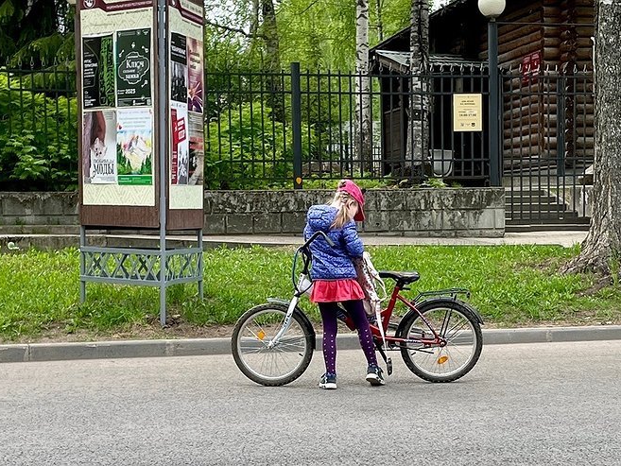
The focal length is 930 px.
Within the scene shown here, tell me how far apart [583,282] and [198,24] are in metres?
5.46

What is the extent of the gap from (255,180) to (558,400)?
10021mm

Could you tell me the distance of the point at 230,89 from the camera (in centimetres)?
1551

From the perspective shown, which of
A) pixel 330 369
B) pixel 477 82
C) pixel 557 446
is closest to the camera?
pixel 557 446

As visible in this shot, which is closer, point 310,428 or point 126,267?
point 310,428

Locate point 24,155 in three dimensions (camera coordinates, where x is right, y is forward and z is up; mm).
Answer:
(-4703, 15220, 1273)

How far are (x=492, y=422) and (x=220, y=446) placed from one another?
70.6 inches

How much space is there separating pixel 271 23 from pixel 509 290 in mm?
17801

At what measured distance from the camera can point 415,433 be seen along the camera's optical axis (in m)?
5.73

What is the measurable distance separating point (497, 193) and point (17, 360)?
958cm

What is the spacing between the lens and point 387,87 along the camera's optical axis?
91.8ft

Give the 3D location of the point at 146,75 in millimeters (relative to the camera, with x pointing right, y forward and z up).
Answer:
(-1665, 9430, 1607)

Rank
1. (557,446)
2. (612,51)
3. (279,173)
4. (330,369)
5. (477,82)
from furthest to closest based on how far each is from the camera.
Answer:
(477,82), (279,173), (612,51), (330,369), (557,446)

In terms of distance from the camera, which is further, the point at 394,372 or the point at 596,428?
the point at 394,372

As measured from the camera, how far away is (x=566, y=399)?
6729 mm

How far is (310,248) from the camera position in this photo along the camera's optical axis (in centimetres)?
718

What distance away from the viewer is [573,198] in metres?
17.5

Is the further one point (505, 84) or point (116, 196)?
point (505, 84)

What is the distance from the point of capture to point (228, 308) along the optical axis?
1002 centimetres

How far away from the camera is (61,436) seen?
5762mm

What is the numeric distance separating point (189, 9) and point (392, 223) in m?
7.02

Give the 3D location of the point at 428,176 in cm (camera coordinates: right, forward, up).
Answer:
(215, 1685, 103)

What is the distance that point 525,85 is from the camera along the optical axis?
2296cm
